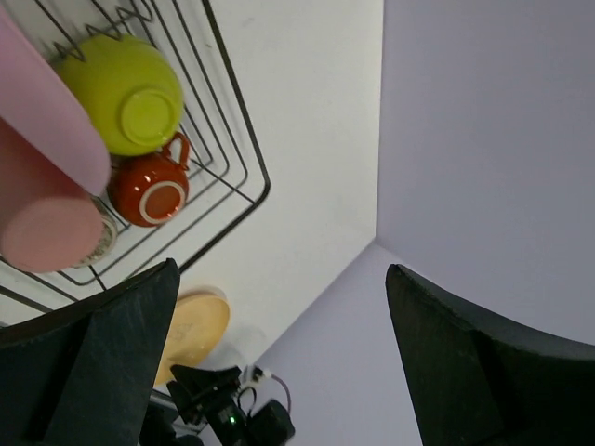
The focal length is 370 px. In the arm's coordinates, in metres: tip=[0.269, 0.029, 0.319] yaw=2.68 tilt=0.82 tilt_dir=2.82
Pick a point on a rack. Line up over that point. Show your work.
Rack: pixel (230, 183)
Going straight down, the gripper lands at: (25, 65)
Error right in the image ~ 0.182 m
Error up in the image ~ -0.229 m
Image right, in the arm's axes = (cos(yaw), sin(yaw)) = (cos(2.68), sin(2.68)) = (-0.895, 0.445)
Image up, in the arm's axes = (-sin(yaw), cos(yaw)) = (-0.445, -0.895)
Move = error right * image right + error up * image up = 0.182 * (-0.895, 0.445) + (-0.229) * (-0.445, -0.895) = (-0.061, 0.286) m
Target = tip + move = (0.269, 0.029) + (-0.061, 0.286) = (0.208, 0.315) m
Length of the move = sqrt((-0.061)**2 + 0.286**2) = 0.292 m
Already lined up (within 0.02 m)? 0.292 >= 0.02, so no
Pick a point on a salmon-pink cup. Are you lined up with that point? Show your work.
Salmon-pink cup: pixel (50, 220)
Going straight down, the gripper lands at: (25, 65)
Error right in the image ~ -0.053 m (as if seen from straight overhead; perspective puts the point's pixel right of the landing spot)
Error up in the image ~ -0.043 m
Image right, in the arm's axes = (cos(yaw), sin(yaw)) = (cos(2.68), sin(2.68)) = (-0.895, 0.445)
Image up, in the arm's axes = (-sin(yaw), cos(yaw)) = (-0.445, -0.895)
Move = error right * image right + error up * image up = -0.053 * (-0.895, 0.445) + (-0.043) * (-0.445, -0.895) = (0.067, 0.015) m
Target = tip + move = (0.269, 0.029) + (0.067, 0.015) = (0.336, 0.044) m
Length of the move = sqrt(0.067**2 + 0.015**2) = 0.069 m
Lined up (within 0.02 m)? 0.069 >= 0.02, so no
